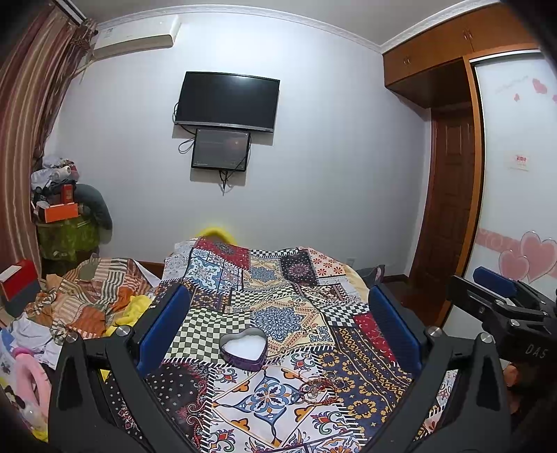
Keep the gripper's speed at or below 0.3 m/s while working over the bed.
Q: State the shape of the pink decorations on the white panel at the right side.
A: Heart-shaped
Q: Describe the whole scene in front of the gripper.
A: The gripper is facing a bedroom with a bed covered in a colourful patterned spread, with a few small items lying on it. Two dark screens hang on the pale wall behind, and a pile of clothes and other belongings sits on the left. A brown door and a white panel with pink decorations are on the right.
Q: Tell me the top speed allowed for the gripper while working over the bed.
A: The gripper may move at no more than 0.3 m/s.
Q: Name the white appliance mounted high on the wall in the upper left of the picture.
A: An air conditioner
Q: Find the distance between point (351, 92) and the camera.
A: 1.59 m.
